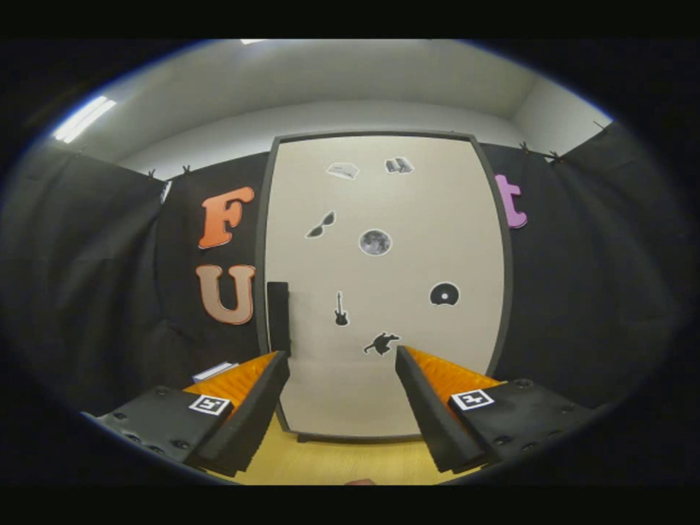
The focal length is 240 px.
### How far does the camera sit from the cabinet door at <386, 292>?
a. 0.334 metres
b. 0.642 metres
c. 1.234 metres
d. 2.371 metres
a.

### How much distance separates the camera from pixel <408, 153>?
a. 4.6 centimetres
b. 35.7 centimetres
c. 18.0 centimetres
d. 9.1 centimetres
b.

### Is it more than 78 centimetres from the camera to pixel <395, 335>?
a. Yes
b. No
b.

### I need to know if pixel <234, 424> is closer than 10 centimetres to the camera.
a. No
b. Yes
b.

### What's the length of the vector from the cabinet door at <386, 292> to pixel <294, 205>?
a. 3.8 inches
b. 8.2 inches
b.

